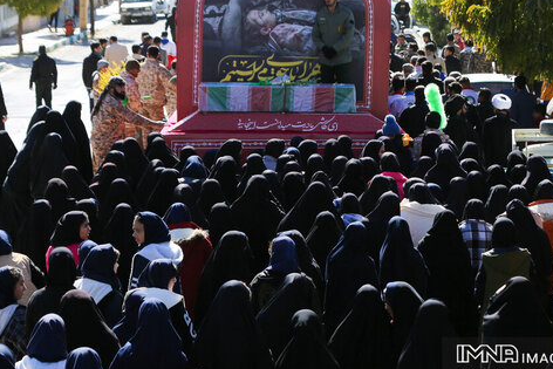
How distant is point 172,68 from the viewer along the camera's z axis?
74.9 feet

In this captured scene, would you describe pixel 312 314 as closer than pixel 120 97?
Yes

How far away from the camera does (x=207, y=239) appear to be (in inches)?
370

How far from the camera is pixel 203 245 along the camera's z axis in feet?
30.6

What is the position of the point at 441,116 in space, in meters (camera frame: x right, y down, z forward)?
(1.88, -0.77, 15.08)

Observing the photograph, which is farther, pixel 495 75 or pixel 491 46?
pixel 495 75

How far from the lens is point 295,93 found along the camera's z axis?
1634 centimetres

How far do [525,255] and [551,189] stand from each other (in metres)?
2.01

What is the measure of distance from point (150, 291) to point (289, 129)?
817cm

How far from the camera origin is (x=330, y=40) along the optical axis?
16.9 meters

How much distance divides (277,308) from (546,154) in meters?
6.19

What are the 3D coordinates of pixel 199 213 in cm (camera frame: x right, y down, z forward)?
(-60, 23, 1041)

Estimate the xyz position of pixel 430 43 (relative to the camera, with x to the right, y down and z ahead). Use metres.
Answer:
(2.73, -2.49, 23.42)

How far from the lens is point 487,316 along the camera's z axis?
7.44 m

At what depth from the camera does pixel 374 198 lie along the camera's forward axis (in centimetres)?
1061

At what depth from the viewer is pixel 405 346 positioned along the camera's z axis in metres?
6.83

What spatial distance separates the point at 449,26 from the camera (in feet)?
110

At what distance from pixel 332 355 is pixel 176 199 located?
4093 millimetres

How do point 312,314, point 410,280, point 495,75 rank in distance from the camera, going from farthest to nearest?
point 495,75 > point 410,280 > point 312,314

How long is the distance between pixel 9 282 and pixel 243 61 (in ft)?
32.3

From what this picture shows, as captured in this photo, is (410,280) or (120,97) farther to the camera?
(120,97)

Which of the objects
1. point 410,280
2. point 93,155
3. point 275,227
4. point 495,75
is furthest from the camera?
point 495,75

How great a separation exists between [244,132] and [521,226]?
679cm
